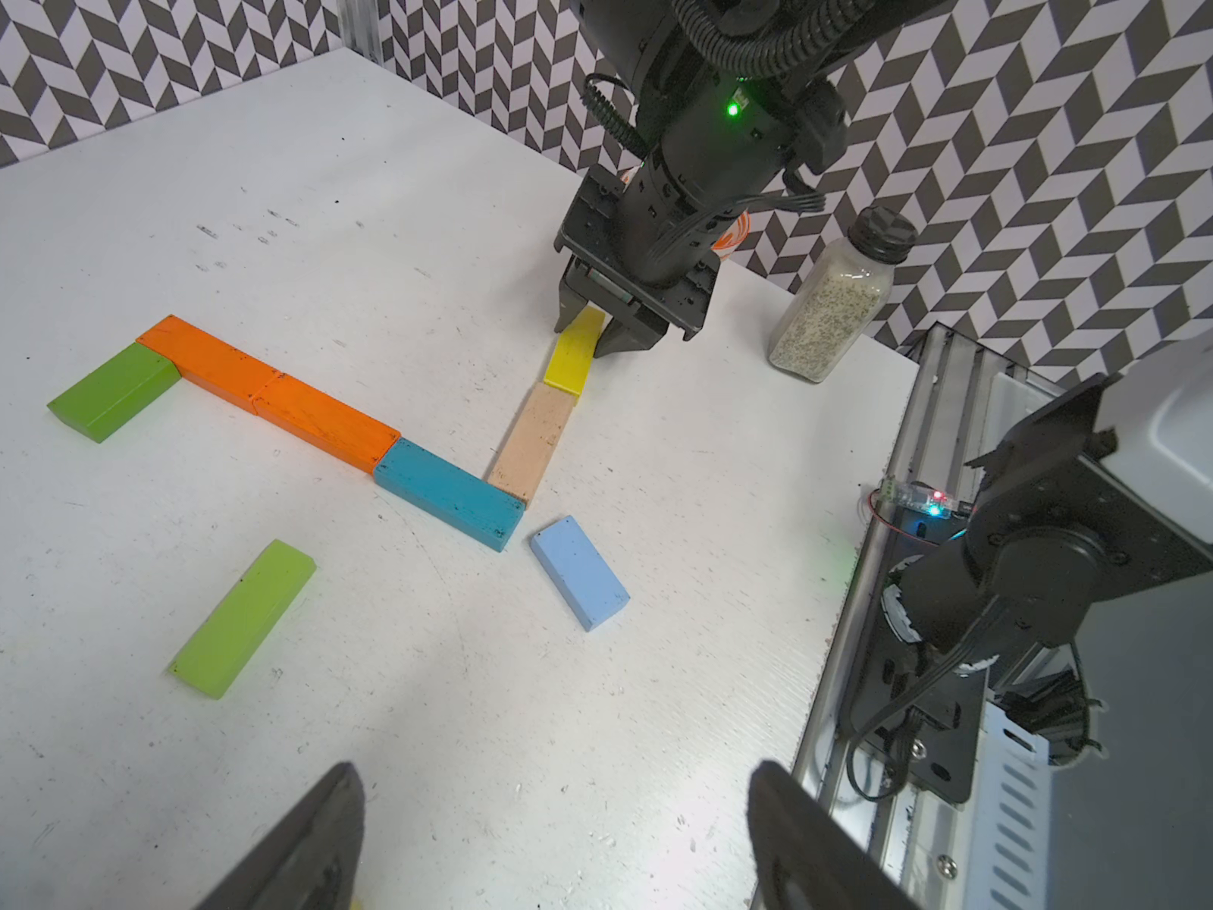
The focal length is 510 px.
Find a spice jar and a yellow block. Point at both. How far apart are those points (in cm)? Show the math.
Spice jar: pixel (846, 289), depth ≈ 35.2 cm
Yellow block: pixel (568, 371), depth ≈ 37.4 cm
Difference across the image ≈ 19.5 cm
Depth difference = 37.4 - 35.2 = 2.2 cm
Distance = √(difference across the image² + depth difference²) = √(19.5² + 2.2²) = 19.6 cm
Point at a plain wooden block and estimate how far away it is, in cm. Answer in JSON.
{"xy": [527, 450], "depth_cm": 33.5}
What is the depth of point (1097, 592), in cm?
20.4
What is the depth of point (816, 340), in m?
0.388
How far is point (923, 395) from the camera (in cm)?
42.6
